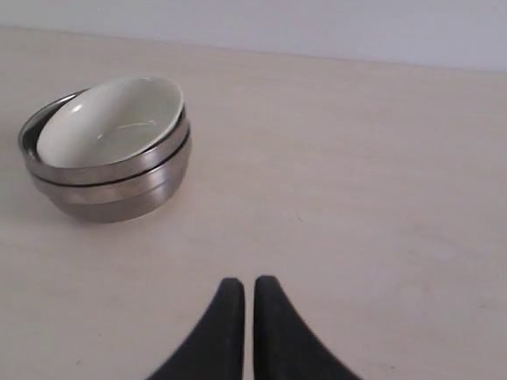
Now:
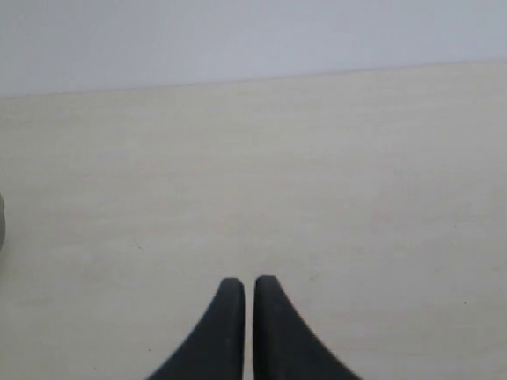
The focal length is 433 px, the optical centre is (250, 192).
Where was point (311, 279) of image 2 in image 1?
[482, 306]
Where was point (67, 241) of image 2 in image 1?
[234, 195]
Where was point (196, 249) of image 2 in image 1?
[356, 237]
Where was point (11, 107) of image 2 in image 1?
[200, 59]
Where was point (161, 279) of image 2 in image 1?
[317, 257]
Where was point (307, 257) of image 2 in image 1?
[481, 281]
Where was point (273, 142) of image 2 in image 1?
[457, 145]
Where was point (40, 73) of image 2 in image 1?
[231, 31]
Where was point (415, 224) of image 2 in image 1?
out of view
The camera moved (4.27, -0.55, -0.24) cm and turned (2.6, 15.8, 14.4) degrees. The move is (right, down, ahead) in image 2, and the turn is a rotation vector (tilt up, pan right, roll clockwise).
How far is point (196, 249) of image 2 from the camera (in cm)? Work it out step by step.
Same point in image 1: (356, 237)
Lens distortion: small
Corrected for the turn = (356, 237) rotated by (-2.6, -15.8, -14.4) degrees = (246, 243)
Shift in x = 246 - 196 = 50 px
Pixels from centre = 246 - 250 = -4 px
Depth = (focal length · move right - pixels from centre · move ahead) / shift = (433 · 4.27 - (-4) · (-0.24)) / 50 = (1848.91 - 0.96) / 50 = 1847.95 / 50 = 37.0 cm
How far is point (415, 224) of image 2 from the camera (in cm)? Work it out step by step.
Same point in image 1: out of view, so can't triangulate
Depth by eye ≈ 38.3 cm
